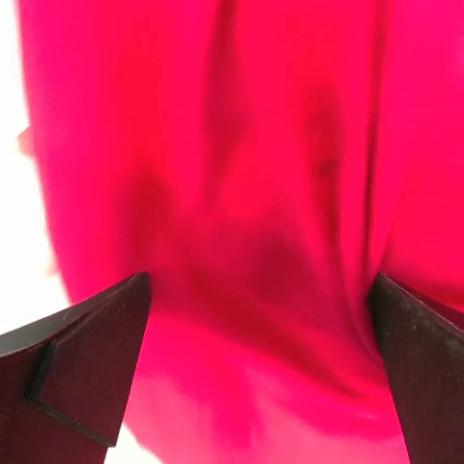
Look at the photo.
gripper advance to level with the red cloth at <264, 154> (centimetres) = 2
